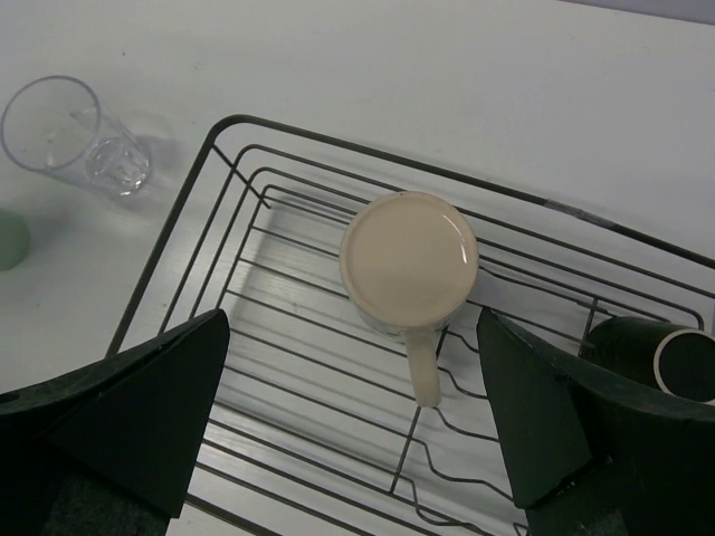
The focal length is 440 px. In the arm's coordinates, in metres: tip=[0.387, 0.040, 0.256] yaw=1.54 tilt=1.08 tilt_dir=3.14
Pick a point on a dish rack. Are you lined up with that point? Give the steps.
Dish rack: pixel (321, 446)
Where the gripper would land if it went straight down: (381, 341)
Offset right in the image ≈ -0.052 m
Offset up in the image ≈ -0.088 m
Image right, in the arm's axes = (cos(yaw), sin(yaw)) = (cos(1.54), sin(1.54)) = (0.031, 1.000)
Image up, in the arm's axes = (-sin(yaw), cos(yaw)) = (-1.000, 0.031)
Move = offset right * image right + offset up * image up = -0.052 * (0.031, 1.000) + (-0.088) * (-1.000, 0.031) = (0.086, -0.055) m
New position = tip + move = (0.387, 0.040) + (0.086, -0.055) = (0.473, -0.015) m
Length of the move = sqrt(0.086^2 + (-0.055)^2) = 0.102 m
Lined up (within 0.02 m)? 0.102 >= 0.02, so no
